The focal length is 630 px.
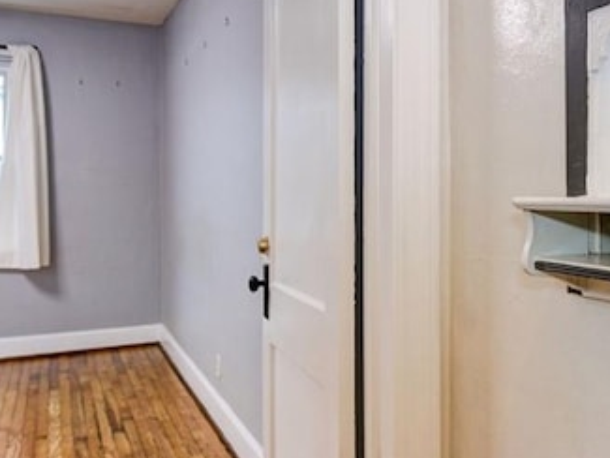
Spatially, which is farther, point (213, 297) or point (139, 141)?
point (139, 141)

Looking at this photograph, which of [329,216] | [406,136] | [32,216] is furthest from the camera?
[32,216]

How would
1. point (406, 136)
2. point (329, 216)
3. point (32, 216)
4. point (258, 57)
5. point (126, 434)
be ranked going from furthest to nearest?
point (32, 216) → point (126, 434) → point (258, 57) → point (329, 216) → point (406, 136)

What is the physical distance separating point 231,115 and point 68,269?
2.52 m

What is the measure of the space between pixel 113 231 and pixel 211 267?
5.91ft

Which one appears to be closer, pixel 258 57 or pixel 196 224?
pixel 258 57

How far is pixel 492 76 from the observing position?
3.63ft

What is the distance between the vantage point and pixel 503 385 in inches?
43.7

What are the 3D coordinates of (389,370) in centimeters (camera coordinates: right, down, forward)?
(17, 28, 126)

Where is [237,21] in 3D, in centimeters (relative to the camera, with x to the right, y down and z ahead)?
(-30, -97, 301)

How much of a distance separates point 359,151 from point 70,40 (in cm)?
410

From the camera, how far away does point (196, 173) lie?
396cm

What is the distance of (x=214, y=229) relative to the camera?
11.5 feet

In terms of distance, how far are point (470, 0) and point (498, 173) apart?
1.15 ft

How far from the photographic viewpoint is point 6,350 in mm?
4955

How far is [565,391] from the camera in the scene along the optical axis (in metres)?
0.95

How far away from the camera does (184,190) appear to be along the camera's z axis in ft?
14.1

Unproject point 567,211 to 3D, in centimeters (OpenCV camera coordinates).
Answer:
(36, -2, 82)

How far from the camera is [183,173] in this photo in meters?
4.35

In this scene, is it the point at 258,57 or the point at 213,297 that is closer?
the point at 258,57

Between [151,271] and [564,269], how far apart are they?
4678 millimetres

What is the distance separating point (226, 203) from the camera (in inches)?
129

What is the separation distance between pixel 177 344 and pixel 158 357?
0.36 metres
